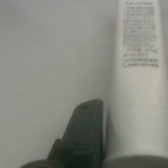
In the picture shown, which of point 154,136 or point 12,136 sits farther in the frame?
point 12,136

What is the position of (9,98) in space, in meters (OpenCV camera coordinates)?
(-0.031, 0.006, 0.128)

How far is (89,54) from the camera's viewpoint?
0.451ft

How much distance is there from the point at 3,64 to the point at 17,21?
0.028 m

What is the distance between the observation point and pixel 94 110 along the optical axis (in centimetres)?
8.7

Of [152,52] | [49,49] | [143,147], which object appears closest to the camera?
[143,147]

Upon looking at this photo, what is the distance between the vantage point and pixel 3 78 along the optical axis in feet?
0.443

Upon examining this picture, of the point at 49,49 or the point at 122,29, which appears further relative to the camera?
the point at 49,49

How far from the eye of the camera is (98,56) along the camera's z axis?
0.447ft

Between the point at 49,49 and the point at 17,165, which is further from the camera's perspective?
the point at 49,49

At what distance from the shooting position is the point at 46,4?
161mm

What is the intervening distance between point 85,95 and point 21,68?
3.4 centimetres

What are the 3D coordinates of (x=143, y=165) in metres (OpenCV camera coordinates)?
(0.016, 0.022, 0.073)

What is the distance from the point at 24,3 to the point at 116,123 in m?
0.109

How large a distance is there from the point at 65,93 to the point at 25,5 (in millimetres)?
62

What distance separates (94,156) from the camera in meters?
0.068

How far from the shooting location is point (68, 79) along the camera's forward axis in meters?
0.130

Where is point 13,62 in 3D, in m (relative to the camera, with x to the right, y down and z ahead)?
(-0.032, -0.010, 0.139)

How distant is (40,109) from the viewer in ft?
0.404

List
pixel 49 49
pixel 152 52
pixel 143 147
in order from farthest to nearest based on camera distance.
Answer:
pixel 49 49, pixel 152 52, pixel 143 147

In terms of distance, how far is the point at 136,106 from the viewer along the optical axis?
78 millimetres

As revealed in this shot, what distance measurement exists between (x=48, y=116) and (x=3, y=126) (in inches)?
0.72
